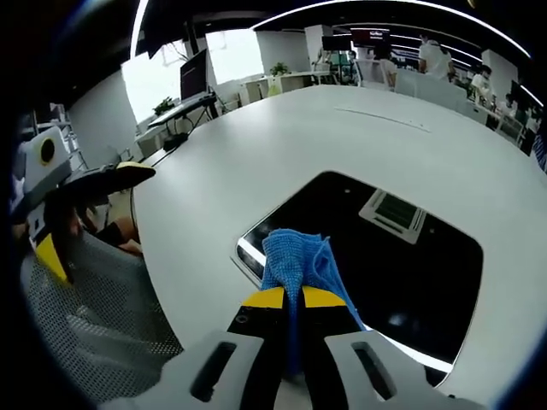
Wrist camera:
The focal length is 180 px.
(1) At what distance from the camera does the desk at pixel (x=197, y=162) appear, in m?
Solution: About 0.350 meters.
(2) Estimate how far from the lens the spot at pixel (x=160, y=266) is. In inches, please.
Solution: About 6.6 inches.
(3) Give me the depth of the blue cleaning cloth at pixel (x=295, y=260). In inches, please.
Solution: About 4.4 inches.
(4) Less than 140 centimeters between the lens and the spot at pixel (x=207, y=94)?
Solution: Yes.
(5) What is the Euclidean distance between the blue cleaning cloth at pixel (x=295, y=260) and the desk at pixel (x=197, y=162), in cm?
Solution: About 33.6 centimeters.
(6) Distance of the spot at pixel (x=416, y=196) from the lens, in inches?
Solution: About 6.9 inches.
